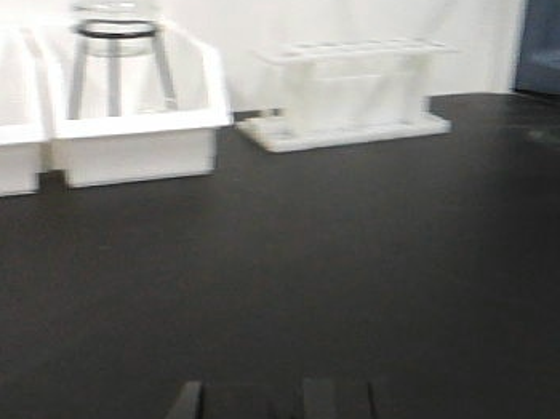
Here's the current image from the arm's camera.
Along the camera's viewing axis, the spot at [461, 32] is 1.056 m out.
The distance from the camera to the spot at [96, 40] is 0.720 m.
The spot at [437, 183] and the spot at [96, 40] sit about 0.339 m from each other.
Comparing how far the spot at [332, 325] and the spot at [367, 103] are from the camera, the nearer is the spot at [332, 325].
The spot at [530, 50] has a depth from the camera of 1.062 m.
Judging by eye, the spot at [437, 183] is 0.748 m from the camera.
